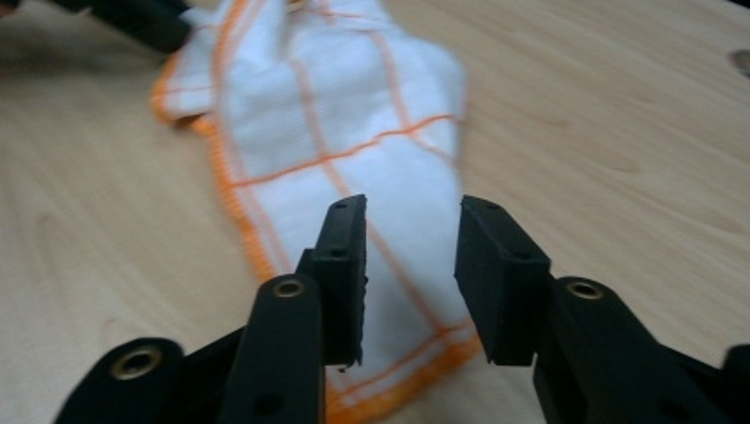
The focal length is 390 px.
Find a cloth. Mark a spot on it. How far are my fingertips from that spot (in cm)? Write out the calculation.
Where the fingertips would meet: at (404, 234), depth ~ 11.2 cm
Cloth: at (319, 96), depth ~ 17.4 cm
Forward = object depth - fingertip depth = 17.4 - 11.2 = 6.2 cm
Right of the fingertips ~ -3.4 cm
Down from the fingertips ~ -5.9 cm
Total distance = sqrt(forward**2 + right**2 + down**2) = sqrt(6.2**2 + (-3.4)**2 + (-5.9)**2) = 9.2 cm
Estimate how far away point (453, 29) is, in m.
0.26
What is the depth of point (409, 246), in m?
0.15
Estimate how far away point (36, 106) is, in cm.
18.9
